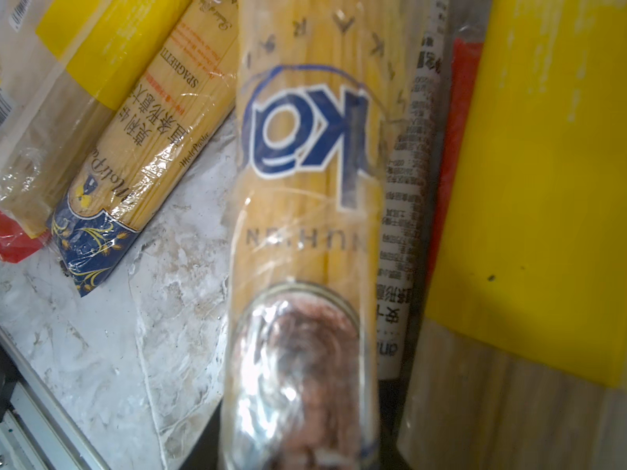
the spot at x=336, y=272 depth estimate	2 inches
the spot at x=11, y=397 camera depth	9 inches
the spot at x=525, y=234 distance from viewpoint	4 inches
